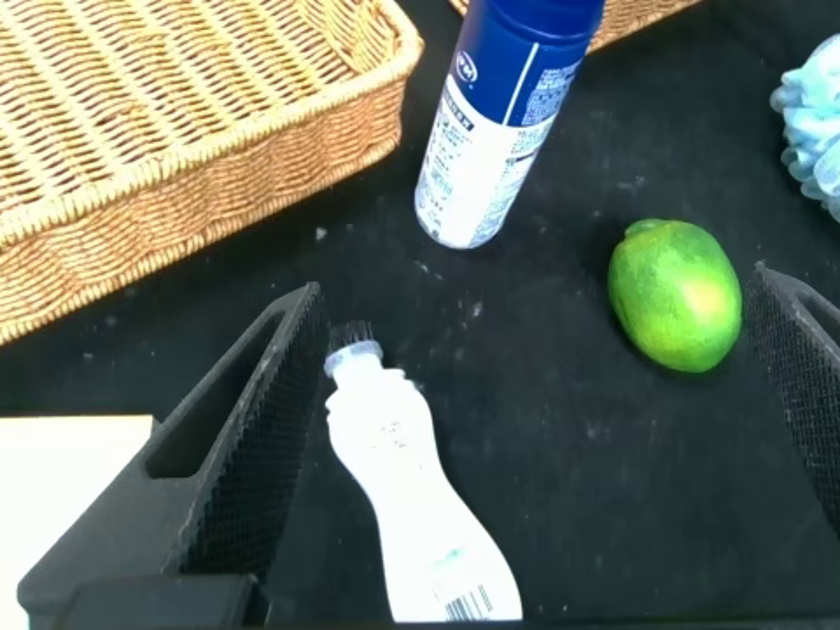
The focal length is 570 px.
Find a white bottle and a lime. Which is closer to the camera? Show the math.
White bottle: at (448, 574), depth ≈ 21.3 cm
Lime: at (672, 279), depth ≈ 27.3 cm
Compare the depths: 21.3 < 27.3
Answer: white bottle
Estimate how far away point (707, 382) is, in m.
0.320
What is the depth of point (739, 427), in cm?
31.3
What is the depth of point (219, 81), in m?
0.306
